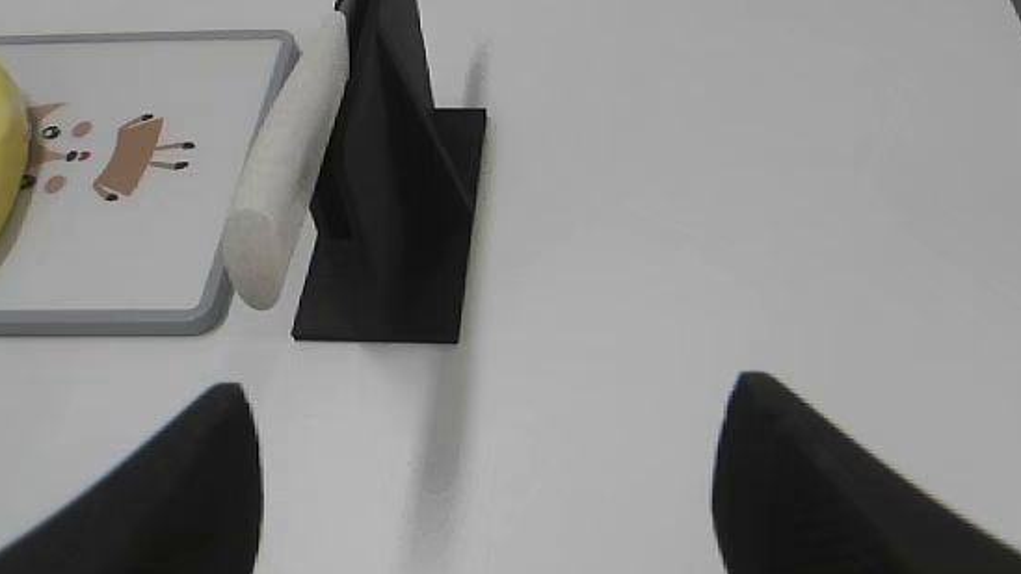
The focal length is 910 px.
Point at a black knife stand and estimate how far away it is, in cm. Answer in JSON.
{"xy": [395, 192], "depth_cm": 41.6}
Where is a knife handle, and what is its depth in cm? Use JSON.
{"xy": [279, 175], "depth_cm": 28.7}
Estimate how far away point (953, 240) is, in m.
0.438
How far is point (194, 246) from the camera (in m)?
0.462
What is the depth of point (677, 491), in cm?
37.0
